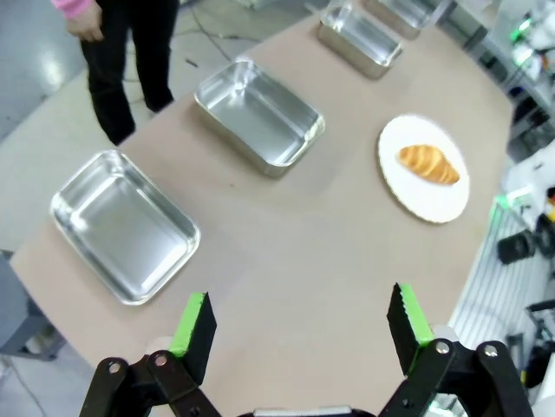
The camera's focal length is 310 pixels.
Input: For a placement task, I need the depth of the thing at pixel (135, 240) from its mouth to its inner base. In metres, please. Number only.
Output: 0.049
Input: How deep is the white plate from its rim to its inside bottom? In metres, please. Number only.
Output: 0.011
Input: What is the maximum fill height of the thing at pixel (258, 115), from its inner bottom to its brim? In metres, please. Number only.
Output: 0.051
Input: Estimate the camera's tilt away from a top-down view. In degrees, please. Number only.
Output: 24
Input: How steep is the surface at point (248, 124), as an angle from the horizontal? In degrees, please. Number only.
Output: 2
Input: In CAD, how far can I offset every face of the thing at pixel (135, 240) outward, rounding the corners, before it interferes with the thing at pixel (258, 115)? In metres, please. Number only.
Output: 0.120
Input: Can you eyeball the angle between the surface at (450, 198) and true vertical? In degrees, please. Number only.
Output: 81
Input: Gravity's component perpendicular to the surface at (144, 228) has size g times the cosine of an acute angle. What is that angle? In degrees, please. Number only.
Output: 1
